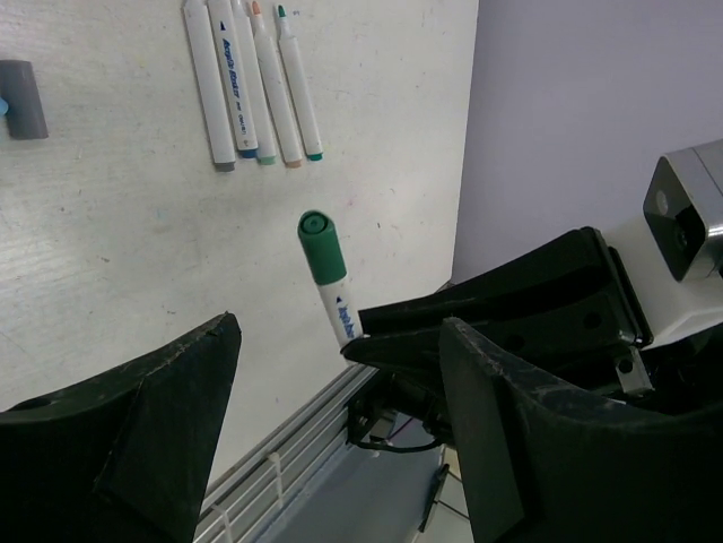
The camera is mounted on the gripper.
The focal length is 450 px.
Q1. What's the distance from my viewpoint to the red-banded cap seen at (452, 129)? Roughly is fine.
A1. no red-banded cap in this image

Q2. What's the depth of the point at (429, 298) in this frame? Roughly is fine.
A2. about 0.22 m

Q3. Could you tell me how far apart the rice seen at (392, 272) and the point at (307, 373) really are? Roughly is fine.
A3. no rice visible

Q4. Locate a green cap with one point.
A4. (322, 247)

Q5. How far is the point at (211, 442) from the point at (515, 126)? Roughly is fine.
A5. about 0.69 m

